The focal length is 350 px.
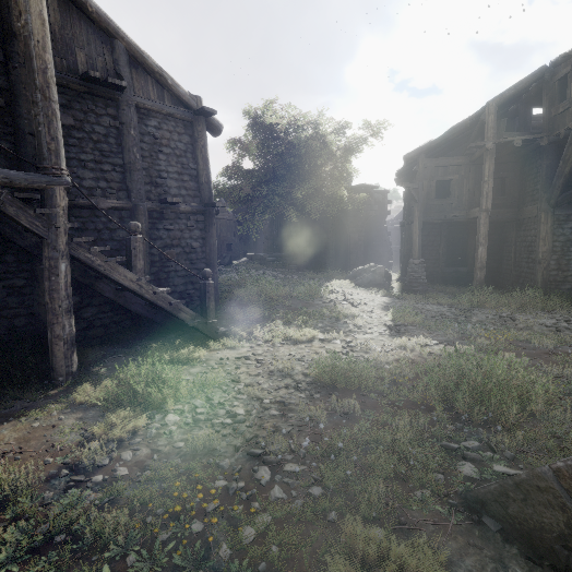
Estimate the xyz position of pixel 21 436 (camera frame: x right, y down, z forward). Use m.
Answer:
(-3.60, 2.03, 4.70)

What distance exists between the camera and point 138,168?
9.40 meters

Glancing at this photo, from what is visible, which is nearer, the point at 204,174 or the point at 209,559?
the point at 209,559

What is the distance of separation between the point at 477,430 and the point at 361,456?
6.09 feet

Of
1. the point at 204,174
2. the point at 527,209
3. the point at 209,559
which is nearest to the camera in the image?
the point at 209,559

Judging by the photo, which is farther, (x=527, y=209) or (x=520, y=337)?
(x=527, y=209)

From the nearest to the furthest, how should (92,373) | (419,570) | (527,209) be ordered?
(419,570) → (92,373) → (527,209)

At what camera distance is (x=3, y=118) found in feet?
23.8

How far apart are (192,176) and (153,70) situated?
3058mm

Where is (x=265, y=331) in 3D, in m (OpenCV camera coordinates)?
(-0.60, 1.28, 10.07)

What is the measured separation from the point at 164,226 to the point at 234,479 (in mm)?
8019

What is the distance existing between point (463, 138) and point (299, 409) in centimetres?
1937

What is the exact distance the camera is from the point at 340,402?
5250 mm

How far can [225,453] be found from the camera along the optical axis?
433 centimetres

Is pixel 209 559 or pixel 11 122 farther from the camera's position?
pixel 11 122

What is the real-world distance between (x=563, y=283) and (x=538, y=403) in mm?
12623

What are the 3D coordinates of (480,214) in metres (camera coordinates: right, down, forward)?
(8.51, -3.17, 15.49)

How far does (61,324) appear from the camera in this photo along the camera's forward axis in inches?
249

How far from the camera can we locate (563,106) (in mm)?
13307

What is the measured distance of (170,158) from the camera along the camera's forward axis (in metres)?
10.3

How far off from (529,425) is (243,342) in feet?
19.4

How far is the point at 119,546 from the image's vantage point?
2970mm

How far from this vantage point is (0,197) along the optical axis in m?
5.60
